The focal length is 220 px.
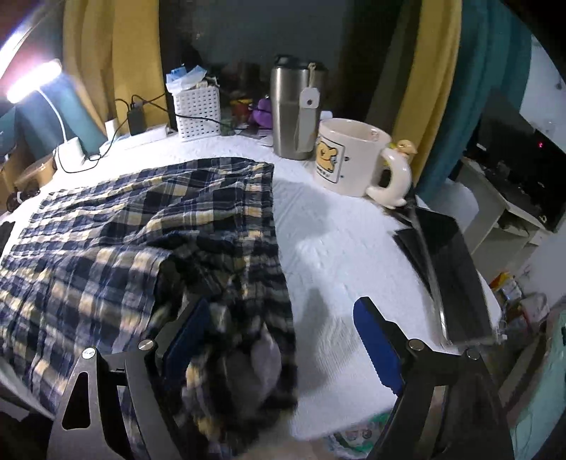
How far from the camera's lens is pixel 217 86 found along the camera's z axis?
34.4 cm

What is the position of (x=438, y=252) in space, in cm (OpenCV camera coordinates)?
(16.5, 1.1, 18.7)

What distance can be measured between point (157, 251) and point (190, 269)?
0.101ft

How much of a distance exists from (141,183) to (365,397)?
1.125ft

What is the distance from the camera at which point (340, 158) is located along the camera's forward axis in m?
0.246

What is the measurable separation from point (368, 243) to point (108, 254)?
0.823ft

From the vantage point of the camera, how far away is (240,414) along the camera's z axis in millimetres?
96

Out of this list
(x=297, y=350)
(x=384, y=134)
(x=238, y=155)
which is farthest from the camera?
(x=238, y=155)

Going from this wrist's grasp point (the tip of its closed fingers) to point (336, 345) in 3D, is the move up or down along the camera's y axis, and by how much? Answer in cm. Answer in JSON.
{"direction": "down", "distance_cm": 4.0}

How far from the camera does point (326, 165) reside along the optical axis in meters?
0.266

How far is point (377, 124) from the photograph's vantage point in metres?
0.543

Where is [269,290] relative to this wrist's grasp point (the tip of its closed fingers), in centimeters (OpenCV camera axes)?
(-1.0, -0.1, 3.0)

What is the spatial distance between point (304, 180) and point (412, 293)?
0.203 m

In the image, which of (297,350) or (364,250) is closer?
(297,350)

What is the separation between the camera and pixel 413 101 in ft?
1.321

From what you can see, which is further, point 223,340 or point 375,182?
point 375,182

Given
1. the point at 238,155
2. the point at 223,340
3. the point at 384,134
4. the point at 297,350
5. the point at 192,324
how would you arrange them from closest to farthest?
the point at 192,324 → the point at 223,340 → the point at 297,350 → the point at 384,134 → the point at 238,155

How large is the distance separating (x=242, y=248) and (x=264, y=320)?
64mm

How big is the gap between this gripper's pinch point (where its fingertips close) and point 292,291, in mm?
48

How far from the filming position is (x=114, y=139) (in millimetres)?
397

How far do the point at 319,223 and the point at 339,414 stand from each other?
0.186 m

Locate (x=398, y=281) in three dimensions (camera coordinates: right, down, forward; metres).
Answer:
(0.113, 0.037, 0.187)

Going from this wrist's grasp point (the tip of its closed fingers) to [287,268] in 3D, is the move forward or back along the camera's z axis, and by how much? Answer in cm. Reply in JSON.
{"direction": "forward", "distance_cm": 6.4}

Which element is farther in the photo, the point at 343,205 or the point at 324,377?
the point at 343,205

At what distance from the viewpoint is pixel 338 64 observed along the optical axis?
447 millimetres

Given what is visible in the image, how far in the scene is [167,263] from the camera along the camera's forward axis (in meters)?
0.139

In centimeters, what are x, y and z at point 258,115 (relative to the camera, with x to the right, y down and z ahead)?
(-4.8, -25.8, 38.9)
